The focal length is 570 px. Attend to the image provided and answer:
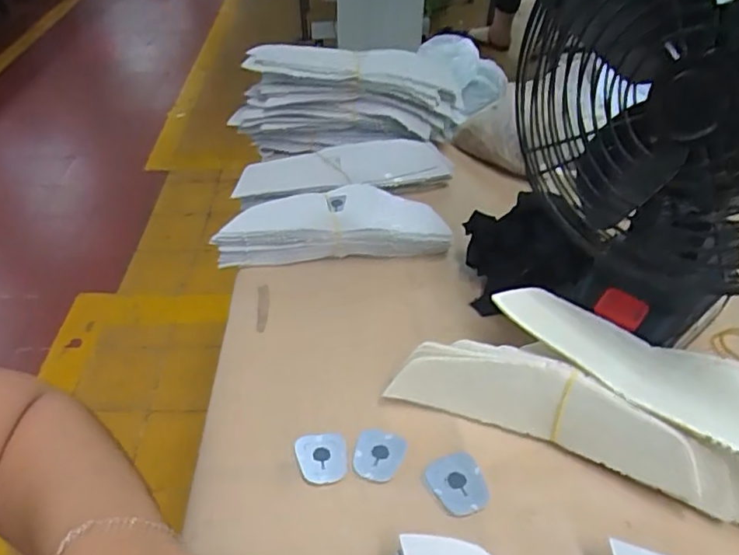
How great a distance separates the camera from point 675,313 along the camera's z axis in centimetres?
39.9

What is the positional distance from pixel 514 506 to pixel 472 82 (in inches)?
19.84

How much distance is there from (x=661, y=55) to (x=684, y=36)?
14 millimetres

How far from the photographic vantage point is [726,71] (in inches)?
11.73

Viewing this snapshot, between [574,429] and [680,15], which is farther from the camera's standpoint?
[574,429]

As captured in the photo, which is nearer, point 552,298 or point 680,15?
point 680,15

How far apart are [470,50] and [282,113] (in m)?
0.232

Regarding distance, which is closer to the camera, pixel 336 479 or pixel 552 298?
pixel 336 479

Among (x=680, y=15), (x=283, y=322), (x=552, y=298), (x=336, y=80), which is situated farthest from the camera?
(x=336, y=80)

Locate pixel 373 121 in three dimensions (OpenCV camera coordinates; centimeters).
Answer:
(0.3, -16.7, 62.7)

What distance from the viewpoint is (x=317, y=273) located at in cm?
51.3

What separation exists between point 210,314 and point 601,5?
1334 mm

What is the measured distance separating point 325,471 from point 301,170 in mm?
321

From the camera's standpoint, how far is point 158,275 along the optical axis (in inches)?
64.14

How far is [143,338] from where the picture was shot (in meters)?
1.443

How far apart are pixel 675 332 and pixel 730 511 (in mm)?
113

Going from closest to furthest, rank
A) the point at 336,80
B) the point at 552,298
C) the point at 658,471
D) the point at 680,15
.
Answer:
the point at 680,15, the point at 658,471, the point at 552,298, the point at 336,80

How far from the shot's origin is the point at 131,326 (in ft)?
4.824

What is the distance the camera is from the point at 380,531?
1.118 ft

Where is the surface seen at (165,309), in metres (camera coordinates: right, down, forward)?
(-0.551, 0.087, 1.505)

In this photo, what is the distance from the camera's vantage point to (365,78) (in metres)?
0.587

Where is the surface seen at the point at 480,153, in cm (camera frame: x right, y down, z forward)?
(11.8, -13.3, 63.7)

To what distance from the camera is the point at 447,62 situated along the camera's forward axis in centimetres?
68.4
